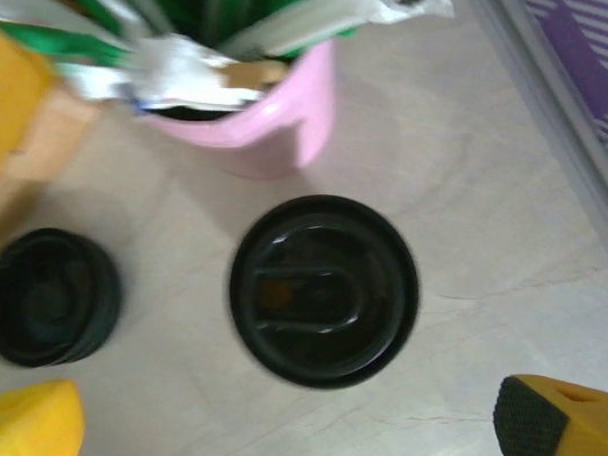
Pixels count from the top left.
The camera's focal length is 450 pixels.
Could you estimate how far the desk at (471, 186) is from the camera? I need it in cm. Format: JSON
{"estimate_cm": 31.2}

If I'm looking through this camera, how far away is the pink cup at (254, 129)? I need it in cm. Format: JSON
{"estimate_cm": 18.6}

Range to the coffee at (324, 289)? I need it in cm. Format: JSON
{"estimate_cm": 19.6}

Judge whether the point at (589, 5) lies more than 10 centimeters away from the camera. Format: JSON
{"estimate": true}

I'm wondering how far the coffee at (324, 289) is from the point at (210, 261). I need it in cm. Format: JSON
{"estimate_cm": 14.6}

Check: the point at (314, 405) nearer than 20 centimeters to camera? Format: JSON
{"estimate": false}

